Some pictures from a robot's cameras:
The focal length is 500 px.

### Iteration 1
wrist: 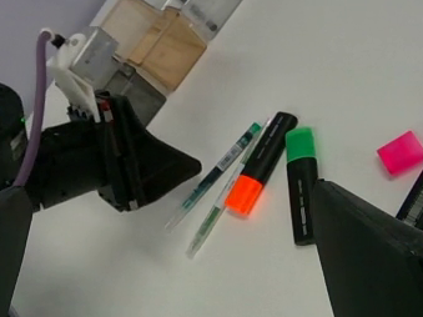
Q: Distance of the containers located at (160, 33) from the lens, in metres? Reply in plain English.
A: I'd estimate 0.573 metres.
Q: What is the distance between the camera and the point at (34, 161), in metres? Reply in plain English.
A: I'd estimate 0.353 metres.
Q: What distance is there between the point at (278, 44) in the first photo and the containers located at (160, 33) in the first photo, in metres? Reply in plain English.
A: Somewhere around 0.141 metres.

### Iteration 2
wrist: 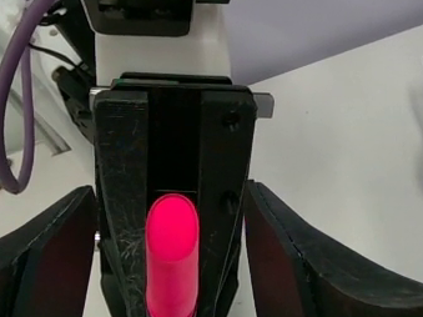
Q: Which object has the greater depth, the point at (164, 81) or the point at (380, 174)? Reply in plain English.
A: That's the point at (380, 174).
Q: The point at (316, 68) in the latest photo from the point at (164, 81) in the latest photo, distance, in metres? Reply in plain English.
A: Roughly 0.550 metres in a straight line.
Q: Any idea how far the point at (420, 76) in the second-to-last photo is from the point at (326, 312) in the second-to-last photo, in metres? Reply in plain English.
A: It comes to 0.205 metres.
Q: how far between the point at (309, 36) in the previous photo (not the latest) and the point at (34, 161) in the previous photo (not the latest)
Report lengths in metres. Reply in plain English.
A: Approximately 0.307 metres.
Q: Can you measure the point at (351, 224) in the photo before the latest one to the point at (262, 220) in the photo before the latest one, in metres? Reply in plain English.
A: Somewhere around 0.328 metres.
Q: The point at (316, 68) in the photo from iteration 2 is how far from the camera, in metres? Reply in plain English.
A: Its depth is about 0.721 metres.
